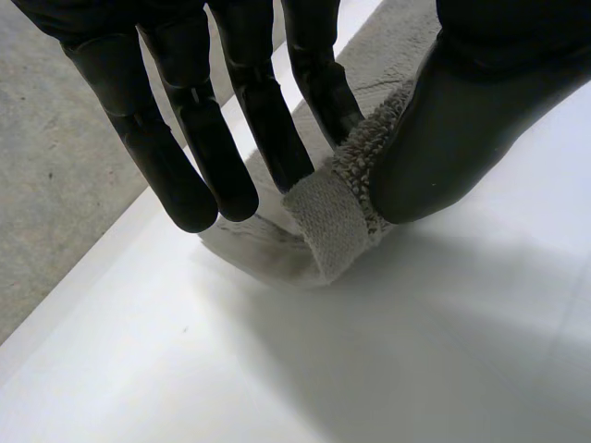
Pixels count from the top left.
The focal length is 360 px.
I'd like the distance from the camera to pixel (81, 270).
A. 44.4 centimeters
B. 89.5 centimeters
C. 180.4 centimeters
A. 44.4 centimeters
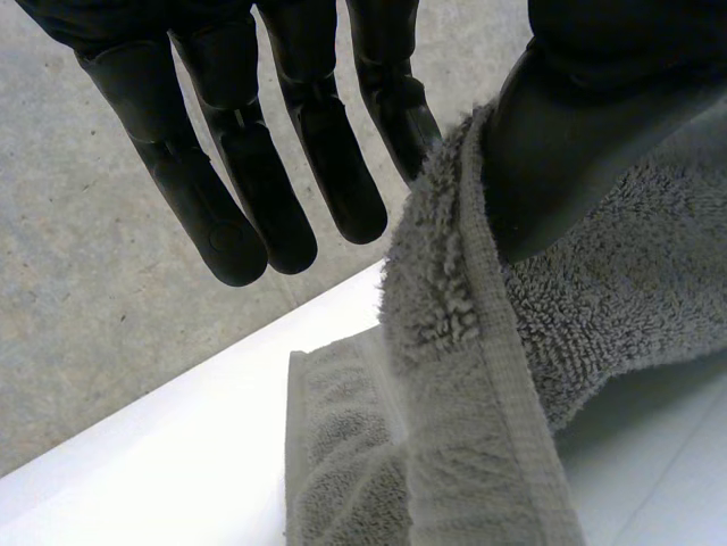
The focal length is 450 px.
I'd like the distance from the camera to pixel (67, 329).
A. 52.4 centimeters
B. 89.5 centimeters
A. 52.4 centimeters
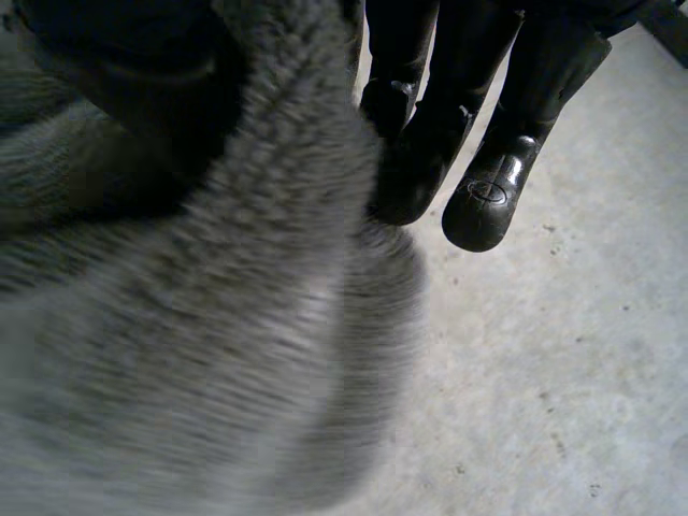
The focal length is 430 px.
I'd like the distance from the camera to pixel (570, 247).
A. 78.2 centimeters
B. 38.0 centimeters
A. 78.2 centimeters
